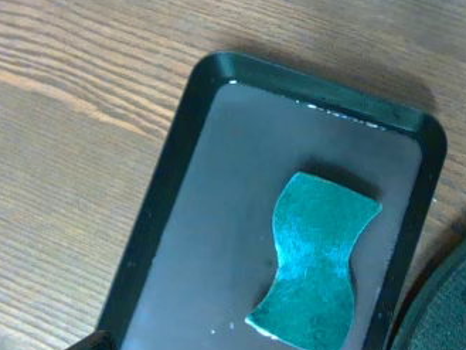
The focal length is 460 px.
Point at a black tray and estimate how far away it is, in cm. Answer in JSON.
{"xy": [268, 123], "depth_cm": 36.1}
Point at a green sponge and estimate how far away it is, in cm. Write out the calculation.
Pixel: (302, 315)
Edge pixels: (292, 345), (335, 183)
Span in pixels = √((335 − 292)² + (345 − 183)²) = 168 px
Real span ≈ 11.4 cm
Distance from the camera = focal length × real span ÷ span in pixels = 460 × 11.4 ÷ 168 = 31.2 cm
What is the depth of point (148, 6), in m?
0.380
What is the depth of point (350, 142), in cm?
35.5
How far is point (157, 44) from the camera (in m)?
0.376
